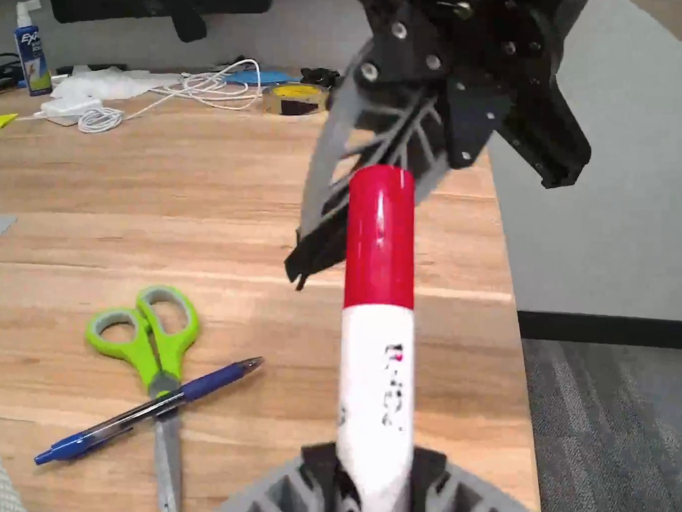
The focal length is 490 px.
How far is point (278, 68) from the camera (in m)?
1.029
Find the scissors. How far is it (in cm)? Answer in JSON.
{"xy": [156, 352], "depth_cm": 32.7}
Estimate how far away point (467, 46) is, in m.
0.163
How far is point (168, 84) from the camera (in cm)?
90.9
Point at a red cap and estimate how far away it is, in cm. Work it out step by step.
Location: (383, 190)
Opposite edges: (378, 303), (383, 164)
Size in pixels = sqrt((383 - 378)^2 + (303 - 164)^2) = 139 px
Physical size: about 3.6 cm
Depth = focal length * physical size / size in pixels = 490 * 3.6 / 139 = 12.7 cm
